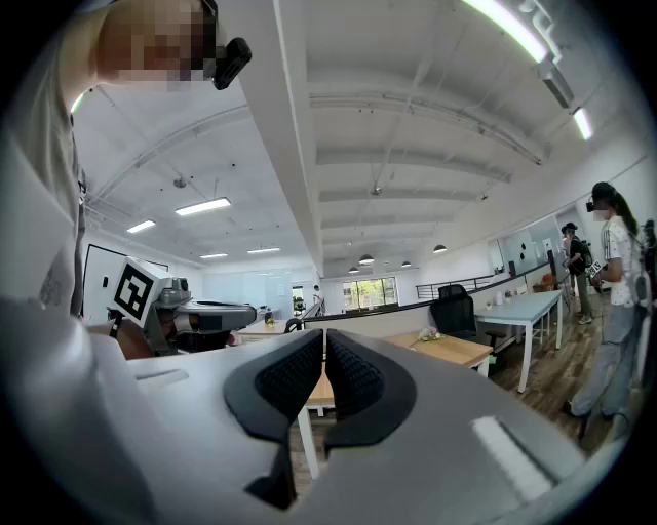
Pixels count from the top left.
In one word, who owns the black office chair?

Unknown

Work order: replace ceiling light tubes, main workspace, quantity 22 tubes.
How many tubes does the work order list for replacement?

22 tubes

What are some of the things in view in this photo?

There are black gripper jaws, tables, a black office chair, a black-and-white square marker, ceiling lights and several people.

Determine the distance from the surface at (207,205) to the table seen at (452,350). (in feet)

12.0 ft

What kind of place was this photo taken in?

It was taken in a large, bright indoor workspace with a white ceiling and a wood-look floor.

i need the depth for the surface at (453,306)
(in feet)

4.4 ft

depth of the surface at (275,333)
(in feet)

5.9 ft

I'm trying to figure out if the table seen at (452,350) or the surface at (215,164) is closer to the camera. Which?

the table seen at (452,350)

